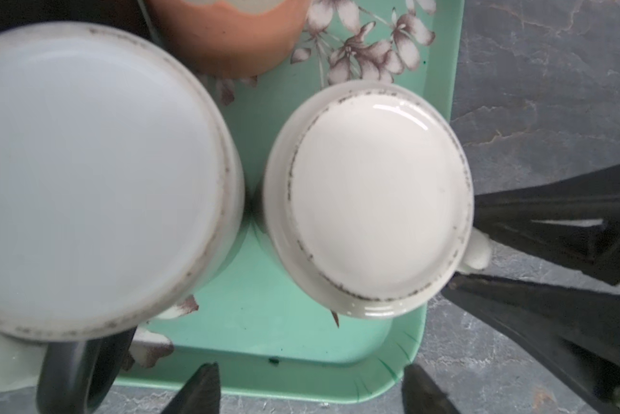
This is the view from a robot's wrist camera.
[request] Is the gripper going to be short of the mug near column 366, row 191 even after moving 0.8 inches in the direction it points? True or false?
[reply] True
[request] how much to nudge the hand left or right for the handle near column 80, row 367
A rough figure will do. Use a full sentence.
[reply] Lining my fingers up with the handle near column 80, row 367 takes a sideways move of 7 centimetres to the left.
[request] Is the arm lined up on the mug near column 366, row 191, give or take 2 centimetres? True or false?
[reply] False
